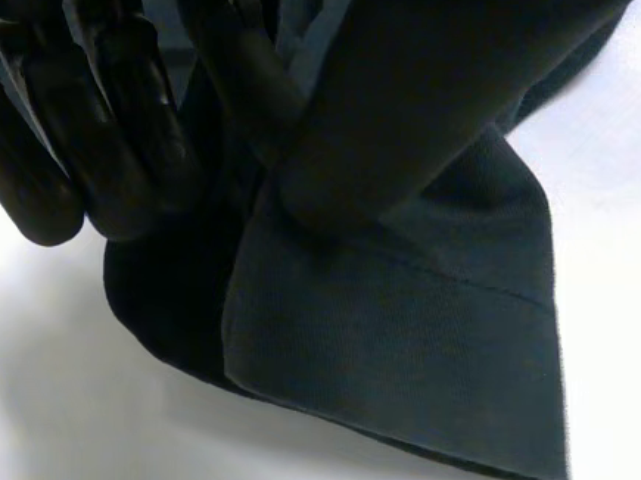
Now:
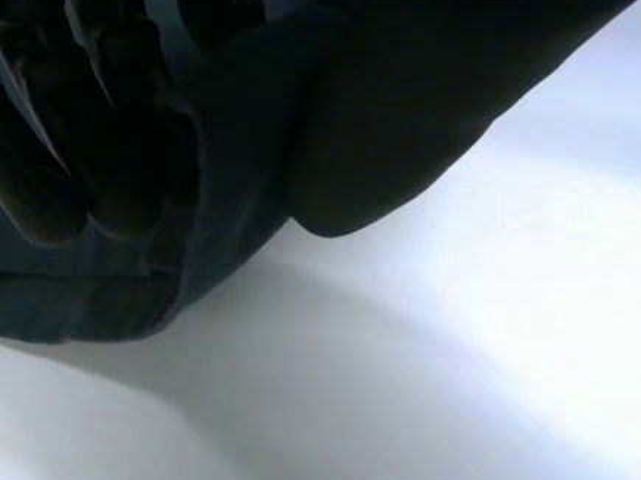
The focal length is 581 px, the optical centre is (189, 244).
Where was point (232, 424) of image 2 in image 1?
out of view
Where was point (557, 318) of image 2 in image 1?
out of view
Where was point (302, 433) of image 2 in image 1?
out of view
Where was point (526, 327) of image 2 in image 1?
out of view
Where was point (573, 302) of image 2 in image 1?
out of view
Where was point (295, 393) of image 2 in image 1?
out of view
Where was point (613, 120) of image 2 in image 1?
out of view
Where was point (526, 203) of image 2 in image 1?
out of view
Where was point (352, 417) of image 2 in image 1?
out of view
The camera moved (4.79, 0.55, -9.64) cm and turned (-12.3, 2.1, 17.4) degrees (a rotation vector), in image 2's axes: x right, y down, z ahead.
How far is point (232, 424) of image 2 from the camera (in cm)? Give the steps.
In image 1: out of view, so can't triangulate
Depth by eye ~ 21.2 cm
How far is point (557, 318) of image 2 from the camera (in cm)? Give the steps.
In image 1: out of view, so can't triangulate
Depth by eye ~ 19.2 cm
